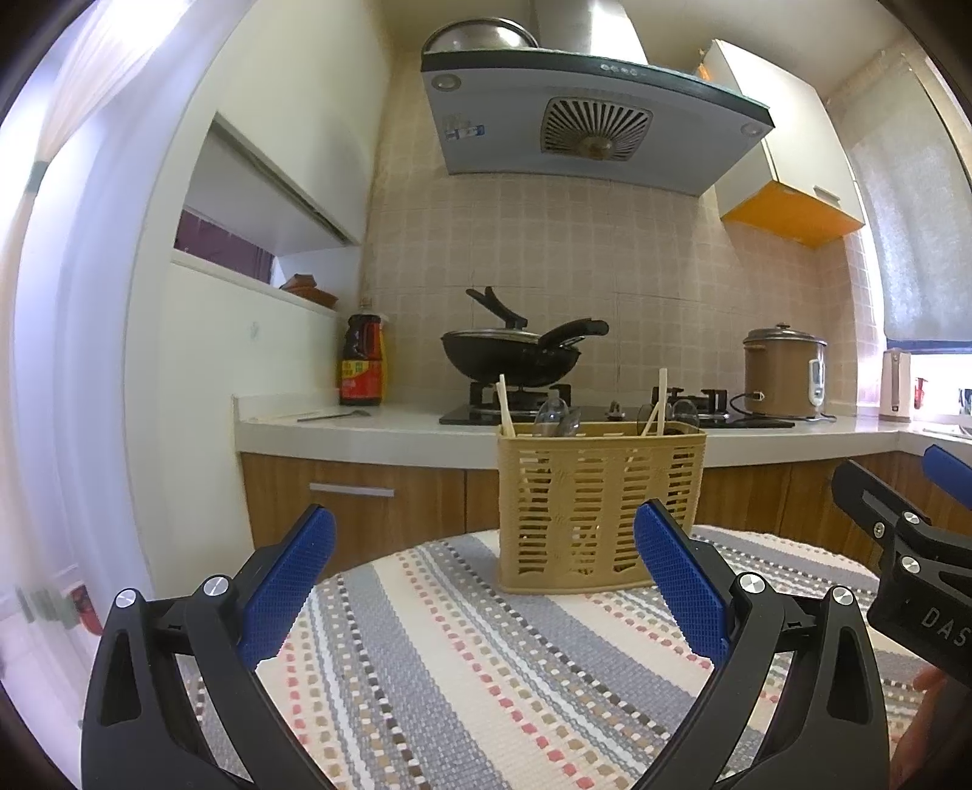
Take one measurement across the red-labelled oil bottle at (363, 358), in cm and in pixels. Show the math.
Physical span ≈ 11.5 cm
Endpoints: (341, 358), (385, 359)
Apparent span = √((385 − 341)² + (359 − 358)²) = 44 px
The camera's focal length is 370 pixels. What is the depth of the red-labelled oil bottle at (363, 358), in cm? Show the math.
Depth = focal length × physical span ÷ apparent span = 370 × 11.5 ÷ 44 = 96.7 cm
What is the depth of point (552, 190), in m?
1.059
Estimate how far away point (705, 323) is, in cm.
106.4
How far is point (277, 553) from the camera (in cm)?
7.9
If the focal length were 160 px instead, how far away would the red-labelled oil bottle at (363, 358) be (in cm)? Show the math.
Depth = focal length × physical span ÷ apparent span = 160 × 11.5 ÷ 44 = 41.8 cm
